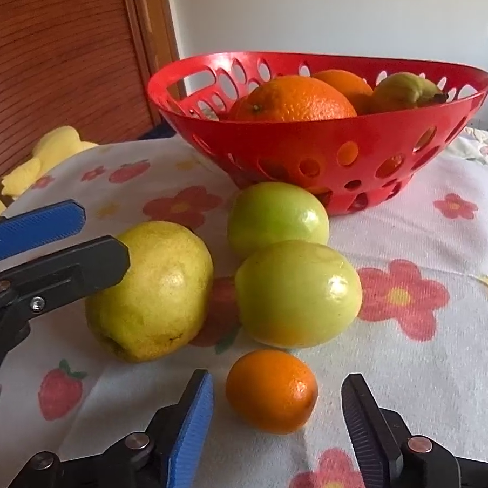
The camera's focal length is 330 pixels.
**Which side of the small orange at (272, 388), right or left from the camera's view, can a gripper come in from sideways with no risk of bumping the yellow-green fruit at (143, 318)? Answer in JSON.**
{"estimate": "right"}

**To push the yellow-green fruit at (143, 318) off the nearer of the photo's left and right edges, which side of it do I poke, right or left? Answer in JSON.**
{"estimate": "right"}

